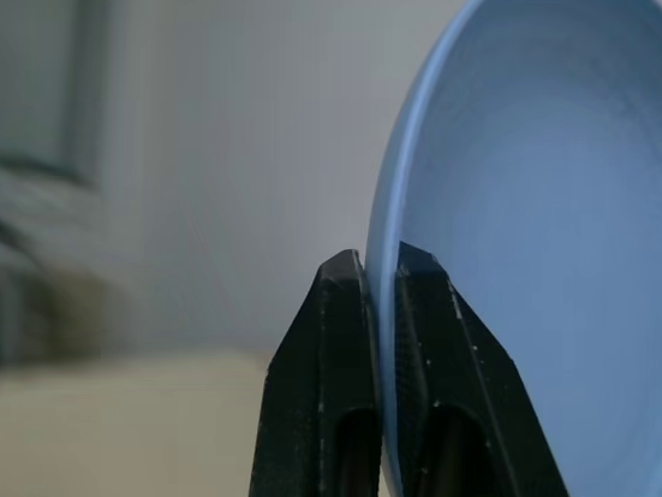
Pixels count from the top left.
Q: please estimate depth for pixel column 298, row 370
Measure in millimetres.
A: 64 mm, roughly.
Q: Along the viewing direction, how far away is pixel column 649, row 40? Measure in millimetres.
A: 149 mm from the camera.
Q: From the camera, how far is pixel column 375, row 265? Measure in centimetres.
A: Estimated at 7.8 cm.
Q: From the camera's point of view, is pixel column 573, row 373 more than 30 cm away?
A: nope
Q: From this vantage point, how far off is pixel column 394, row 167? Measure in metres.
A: Approximately 0.081 m.
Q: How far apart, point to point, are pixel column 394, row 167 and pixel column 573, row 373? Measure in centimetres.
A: I get 10.5 cm.
